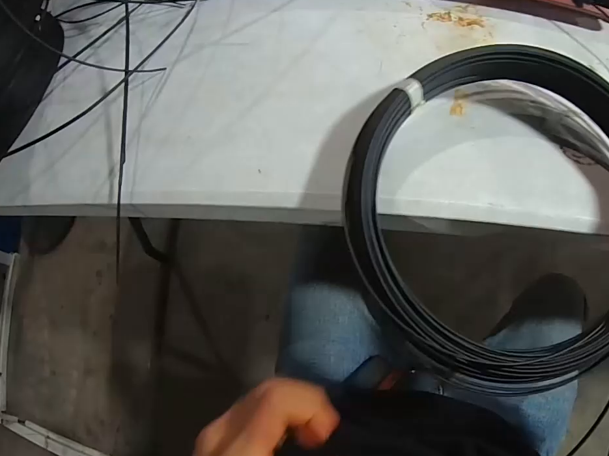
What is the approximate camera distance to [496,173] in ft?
1.043

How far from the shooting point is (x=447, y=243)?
1.018 meters

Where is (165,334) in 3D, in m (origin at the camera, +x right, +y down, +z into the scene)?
(-0.420, 0.292, 1.102)

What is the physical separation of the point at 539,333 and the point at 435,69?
15.15 inches

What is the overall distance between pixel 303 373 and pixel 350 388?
0.058m

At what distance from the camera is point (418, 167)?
0.333 meters

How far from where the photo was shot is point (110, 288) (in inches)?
45.93

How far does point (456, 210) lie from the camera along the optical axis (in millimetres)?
316

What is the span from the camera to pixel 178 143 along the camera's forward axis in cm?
38.4

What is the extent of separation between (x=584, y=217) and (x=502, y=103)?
135 mm

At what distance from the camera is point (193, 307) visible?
1.049 meters

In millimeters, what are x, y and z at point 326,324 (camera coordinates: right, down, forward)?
(24, 112, 462)

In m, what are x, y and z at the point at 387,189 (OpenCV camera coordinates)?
(0.069, -0.033, 0.332)

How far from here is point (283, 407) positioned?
0.616 feet

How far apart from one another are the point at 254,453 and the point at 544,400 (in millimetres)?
374

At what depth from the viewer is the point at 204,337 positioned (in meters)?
1.029
